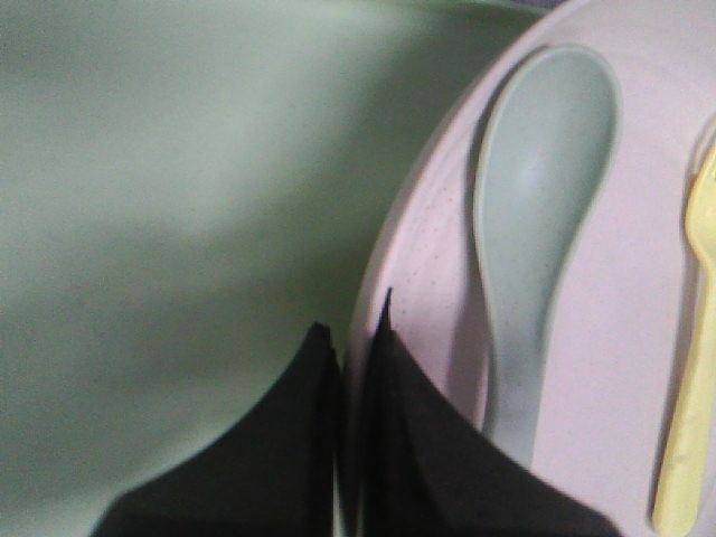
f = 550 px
**Question:** Find the distance between the point at (508, 91) and the camera. Use a full sentence.
**Answer:** By my estimate, the point at (508, 91) is 0.151 meters from the camera.

**Question:** between the point at (272, 478) and the point at (550, 35) which is further from camera
Use a full sentence.
**Answer:** Of the point at (272, 478) and the point at (550, 35), the one with the larger depth is the point at (550, 35).

**Question:** I want to know how far the point at (272, 478) is from the point at (550, 35). Use a full sentence.
**Answer:** The point at (272, 478) and the point at (550, 35) sit about 0.138 meters from each other.

**Question:** How far is the point at (508, 91) to the point at (165, 437)? Use a full sentence.
**Answer:** The 3D distance between the point at (508, 91) and the point at (165, 437) comes to 0.132 meters.

**Question:** What's the depth of the point at (167, 495) in this frame? Use a full sentence.
**Answer:** Relative to the camera, the point at (167, 495) sits at a depth of 0.060 meters.

**Question:** Next: the point at (189, 184) or the point at (408, 476), which is closer to the camera? Use a full sentence.
**Answer:** Between the point at (408, 476) and the point at (189, 184), the nearer to the camera turns out to be the point at (408, 476).

